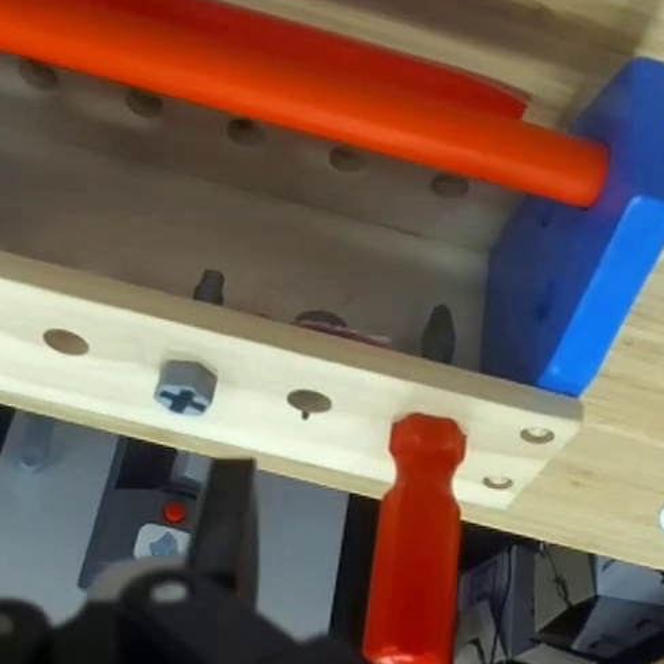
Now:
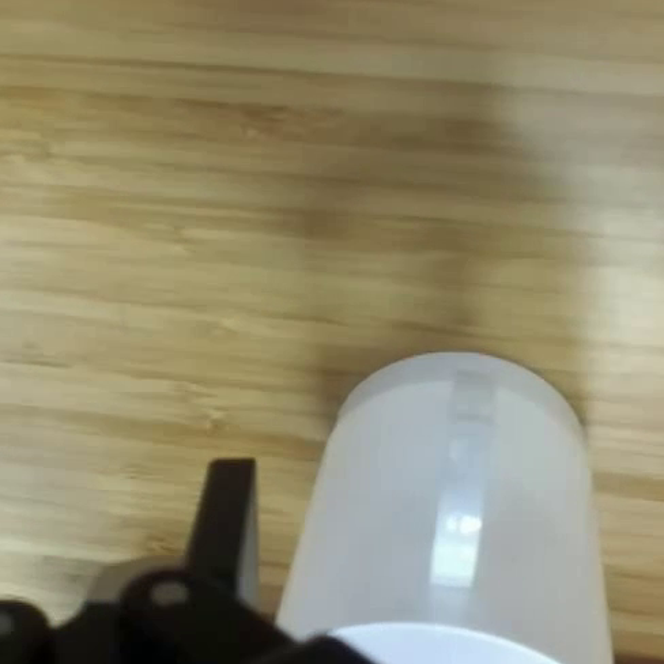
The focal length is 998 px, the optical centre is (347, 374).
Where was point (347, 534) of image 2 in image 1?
out of view
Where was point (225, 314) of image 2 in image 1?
out of view
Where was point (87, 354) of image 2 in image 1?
out of view
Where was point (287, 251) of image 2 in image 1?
out of view
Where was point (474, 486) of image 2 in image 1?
out of view
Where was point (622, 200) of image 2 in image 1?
out of view
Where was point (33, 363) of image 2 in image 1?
out of view
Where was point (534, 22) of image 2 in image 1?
out of view
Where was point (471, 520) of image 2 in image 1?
out of view
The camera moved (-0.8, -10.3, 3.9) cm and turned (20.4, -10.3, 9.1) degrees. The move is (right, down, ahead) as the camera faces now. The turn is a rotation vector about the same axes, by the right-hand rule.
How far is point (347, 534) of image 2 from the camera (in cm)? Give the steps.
Match in image 1: out of view, so can't triangulate
Depth ~ 20.5 cm
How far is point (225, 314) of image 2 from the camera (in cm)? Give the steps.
Match in image 1: out of view, so can't triangulate
Depth ~ 25.2 cm
